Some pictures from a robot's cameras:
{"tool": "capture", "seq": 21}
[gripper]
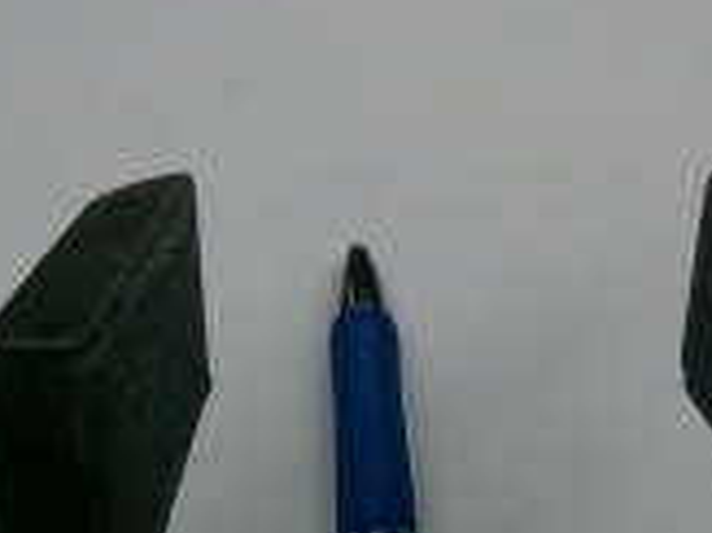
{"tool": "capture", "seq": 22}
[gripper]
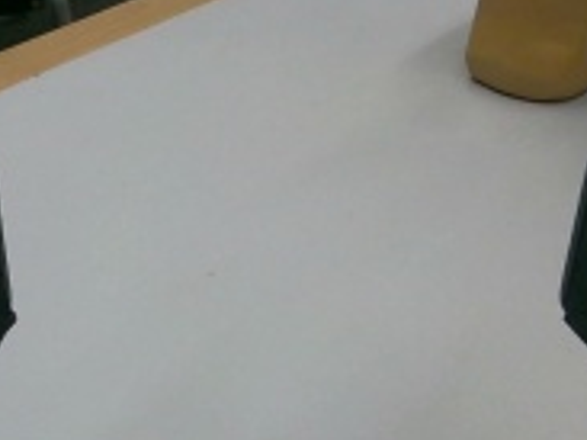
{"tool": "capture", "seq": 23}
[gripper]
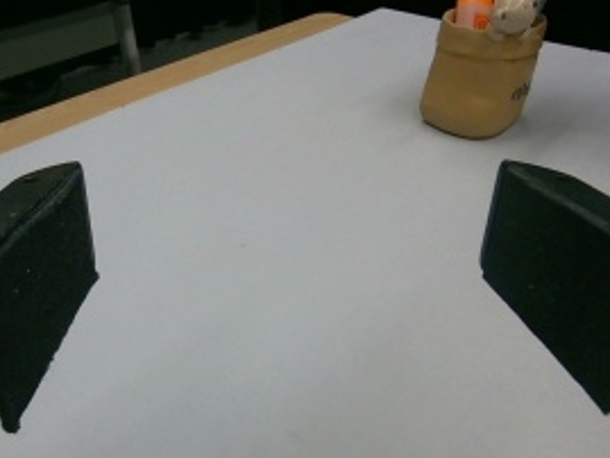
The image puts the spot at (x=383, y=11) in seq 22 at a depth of 0.476 m.
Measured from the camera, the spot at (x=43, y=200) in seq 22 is 0.315 m away.
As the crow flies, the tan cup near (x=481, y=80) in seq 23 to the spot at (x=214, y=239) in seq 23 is 0.219 m.
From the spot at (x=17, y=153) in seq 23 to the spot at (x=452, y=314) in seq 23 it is 0.326 m.
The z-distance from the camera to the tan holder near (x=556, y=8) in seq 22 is 0.341 m.
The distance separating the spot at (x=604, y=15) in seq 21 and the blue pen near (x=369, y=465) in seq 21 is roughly 0.126 m.
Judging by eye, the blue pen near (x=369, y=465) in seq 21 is 0.141 m from the camera.
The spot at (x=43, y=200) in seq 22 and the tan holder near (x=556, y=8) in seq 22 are 0.259 m apart.
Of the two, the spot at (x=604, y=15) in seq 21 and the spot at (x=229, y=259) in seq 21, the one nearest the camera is the spot at (x=229, y=259) in seq 21.
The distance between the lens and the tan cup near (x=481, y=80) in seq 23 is 0.354 m.
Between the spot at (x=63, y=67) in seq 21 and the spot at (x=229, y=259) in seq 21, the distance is 0.067 m.
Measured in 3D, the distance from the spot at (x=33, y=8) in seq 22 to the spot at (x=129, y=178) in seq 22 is 2.189 m.
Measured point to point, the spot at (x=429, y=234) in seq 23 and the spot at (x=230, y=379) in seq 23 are 0.145 m apart.
